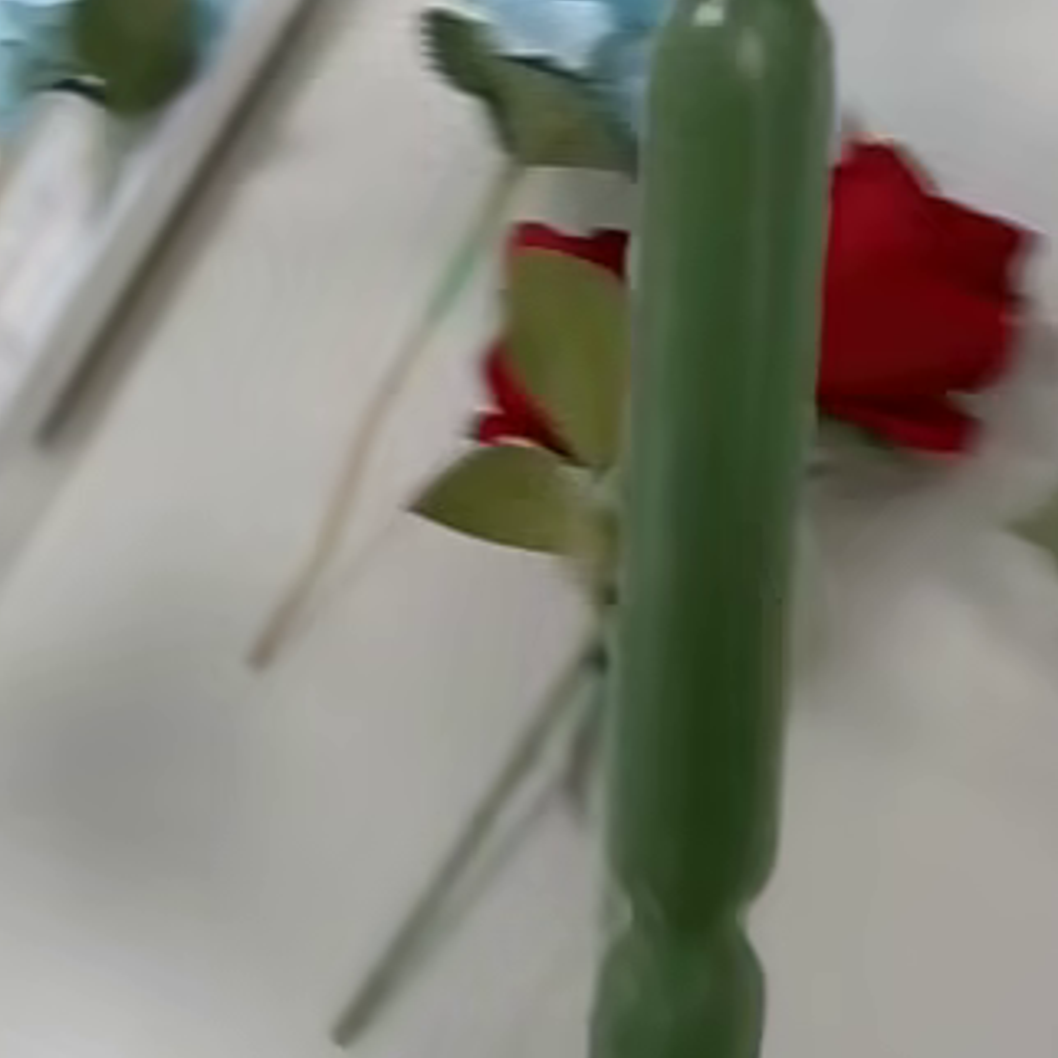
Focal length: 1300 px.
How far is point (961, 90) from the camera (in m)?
0.40
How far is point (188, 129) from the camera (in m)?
0.65
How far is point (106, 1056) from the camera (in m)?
0.49
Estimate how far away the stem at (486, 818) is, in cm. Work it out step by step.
True size ≈ 15.5 cm
Edges: (341, 1045), (599, 644)
Size in the image = √((599 - 341)² + (1045 - 644)²) = 477 px
Depth = focal length × true size / size in the image = 1300 × 15.5 / 477 = 42.2 cm
